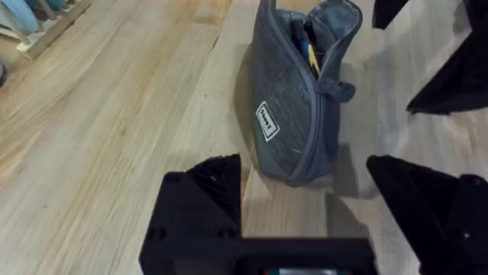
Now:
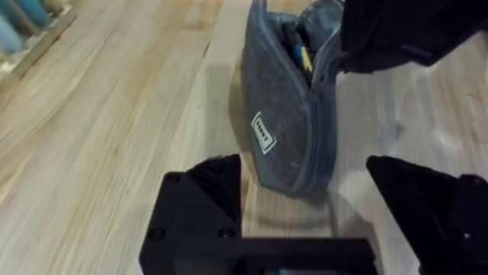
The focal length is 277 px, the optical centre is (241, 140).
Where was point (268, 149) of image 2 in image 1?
[271, 136]
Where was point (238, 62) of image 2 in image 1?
[245, 56]
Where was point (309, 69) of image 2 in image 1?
[315, 66]
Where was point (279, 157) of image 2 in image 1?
[281, 145]
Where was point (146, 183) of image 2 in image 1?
[150, 164]
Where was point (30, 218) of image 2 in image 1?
[38, 189]
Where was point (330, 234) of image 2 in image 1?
[326, 227]
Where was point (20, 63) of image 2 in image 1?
[35, 44]
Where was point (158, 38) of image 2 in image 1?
[169, 29]
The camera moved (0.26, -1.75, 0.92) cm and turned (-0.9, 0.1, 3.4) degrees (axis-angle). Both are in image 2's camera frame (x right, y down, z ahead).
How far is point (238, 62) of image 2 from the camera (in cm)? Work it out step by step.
Same point in image 1: (245, 56)
Lens distortion: small
Without the rotation = (245, 56) rotated by (0.9, -0.1, -3.4) degrees = (239, 51)
Disparity in y = 51 - 62 = -11 px
Pixels from centre = 51 - 140 = -89 px
Depth = (focal length * move down - pixels from centre * move ahead) / disparity = (277 * (-1.75) - (-89) * 0.92) / (-11) = (-484.75 - (-81.88)) / (-11) = -402.87 / (-11) = 36.6 cm
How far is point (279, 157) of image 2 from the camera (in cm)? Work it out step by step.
Same point in image 1: (281, 145)
Lens distortion: small
Without the rotation = (281, 145) rotated by (0.9, -0.1, -3.4) degrees = (281, 138)
Disparity in y = 138 - 157 = -19 px
Pixels from centre = 138 - 140 = -2 px
Depth = (focal length * move down - pixels from centre * move ahead) / disparity = (277 * (-1.75) - (-2) * 0.92) / (-19) = (-484.75 - (-1.84)) / (-19) = -482.91 / (-19) = 25.4 cm
